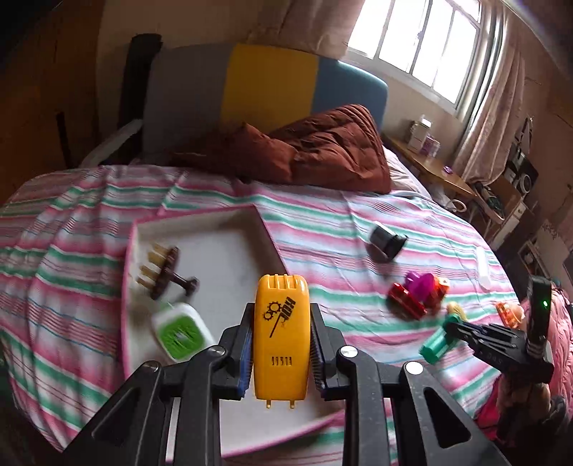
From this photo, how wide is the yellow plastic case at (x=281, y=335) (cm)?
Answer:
2.5 cm
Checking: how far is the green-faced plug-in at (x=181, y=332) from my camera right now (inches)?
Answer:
6.5 in
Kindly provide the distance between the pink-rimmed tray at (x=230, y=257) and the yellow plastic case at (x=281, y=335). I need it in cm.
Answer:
21.1 cm
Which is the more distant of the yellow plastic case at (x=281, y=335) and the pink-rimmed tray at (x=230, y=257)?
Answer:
The pink-rimmed tray
